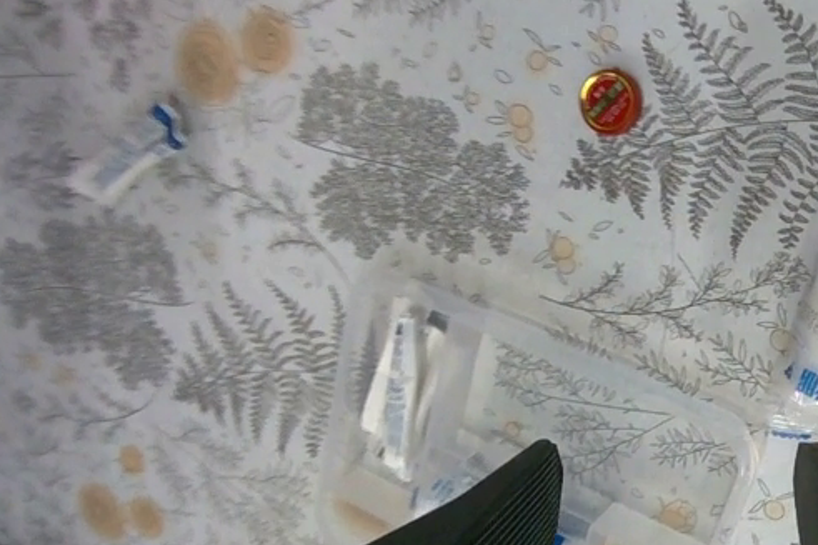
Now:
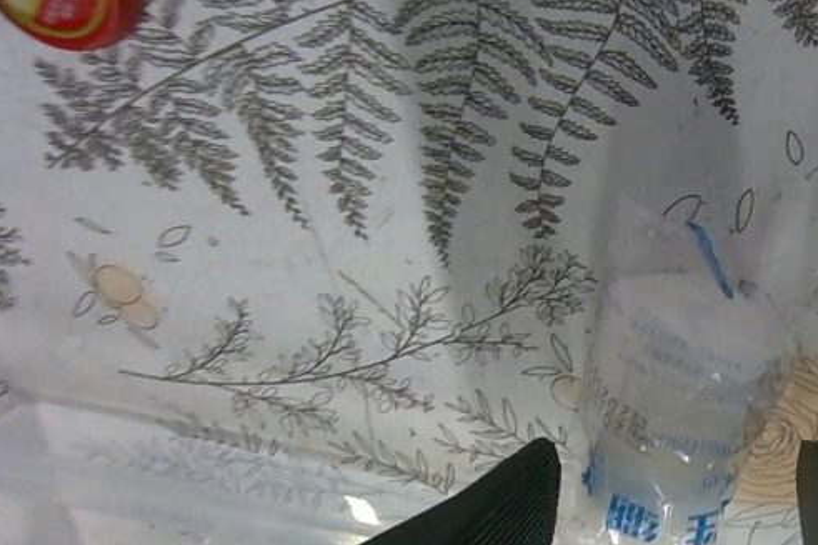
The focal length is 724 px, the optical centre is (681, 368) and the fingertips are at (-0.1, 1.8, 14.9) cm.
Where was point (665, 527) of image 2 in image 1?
out of view
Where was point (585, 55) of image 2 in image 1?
out of view
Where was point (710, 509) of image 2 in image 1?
out of view
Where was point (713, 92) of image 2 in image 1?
out of view
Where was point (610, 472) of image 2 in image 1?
[804, 358]
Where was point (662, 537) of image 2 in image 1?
out of view
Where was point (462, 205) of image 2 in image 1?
[751, 227]
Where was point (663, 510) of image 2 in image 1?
out of view
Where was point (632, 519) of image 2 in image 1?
[811, 383]
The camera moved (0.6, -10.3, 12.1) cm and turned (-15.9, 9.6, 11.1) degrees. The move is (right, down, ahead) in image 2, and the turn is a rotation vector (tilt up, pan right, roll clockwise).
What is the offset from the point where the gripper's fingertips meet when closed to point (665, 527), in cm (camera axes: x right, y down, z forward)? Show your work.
Same point in image 1: out of view, so can't triangulate
Depth by eye ≈ 14.1 cm
Right of the camera = (x − centre x) × depth ÷ focal length = (665 − 681) × 14.1 ÷ 724 = -0.3 cm
Down from the camera = (y − centre y) × depth ÷ focal length = (527 − 368) × 14.1 ÷ 724 = 3.1 cm
Offset = (right, down, depth) − fingertips = (-0.3, 3.1, 14.1) − (-0.1, 1.8, 14.9) = (-0.2, 1.3, -0.8) cm
Would the fingertips close on that exact spot? yes
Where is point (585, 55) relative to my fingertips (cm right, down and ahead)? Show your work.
Same point in image 1: out of view, so can't triangulate
Depth by eye ≈ 13.0 cm
Right of the camera = (x − centre x) × depth ÷ focal length = (585 − 681) × 13.0 ÷ 724 = -1.7 cm
Down from the camera = (y − centre y) × depth ÷ focal length = (55 − 368) × 13.0 ÷ 724 = -5.6 cm
Offset = (right, down, depth) − fingertips = (-1.7, -5.6, 13.0) − (-0.1, 1.8, 14.9) = (-1.6, -7.4, -1.9) cm
Would the fingertips close on that exact spot? no
